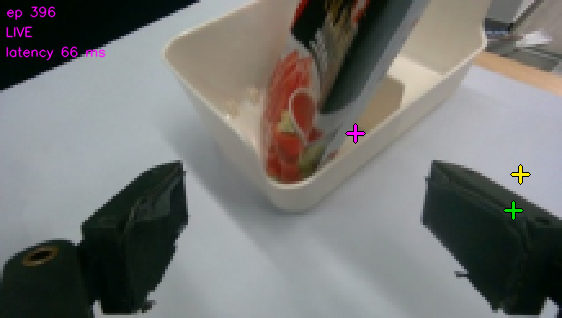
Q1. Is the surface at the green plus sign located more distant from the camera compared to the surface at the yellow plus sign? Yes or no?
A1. no

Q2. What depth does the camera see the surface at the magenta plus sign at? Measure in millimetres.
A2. 248 millimetres

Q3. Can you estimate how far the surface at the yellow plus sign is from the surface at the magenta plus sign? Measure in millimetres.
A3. 125 millimetres

